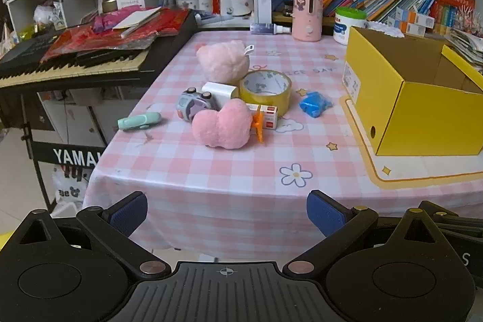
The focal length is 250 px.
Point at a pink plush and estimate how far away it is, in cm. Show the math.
Pixel: (226, 128)
Opposite edges: (196, 138), (252, 117)
Span in the image = √((252 - 196)² + (138 - 117)²) = 60 px
Physical span ≈ 7.6 cm
Depth = focal length × physical span / span in the image = 250 × 7.6 / 60 = 31.7 cm
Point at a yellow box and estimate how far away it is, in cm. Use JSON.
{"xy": [420, 100], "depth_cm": 24.5}
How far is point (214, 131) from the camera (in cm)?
31.7
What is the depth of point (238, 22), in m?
0.82
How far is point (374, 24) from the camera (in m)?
0.64
